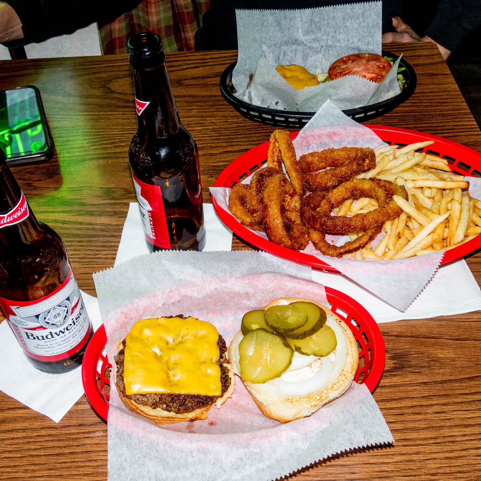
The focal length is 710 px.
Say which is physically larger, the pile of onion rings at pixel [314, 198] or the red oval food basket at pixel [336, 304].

the red oval food basket

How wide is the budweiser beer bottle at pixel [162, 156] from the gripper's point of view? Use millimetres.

approx. 60 mm

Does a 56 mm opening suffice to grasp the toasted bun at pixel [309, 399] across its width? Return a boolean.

false

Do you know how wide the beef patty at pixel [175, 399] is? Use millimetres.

approx. 90 mm

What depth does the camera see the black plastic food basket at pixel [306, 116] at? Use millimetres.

approx. 828 mm

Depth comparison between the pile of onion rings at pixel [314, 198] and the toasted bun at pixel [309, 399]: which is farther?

the pile of onion rings

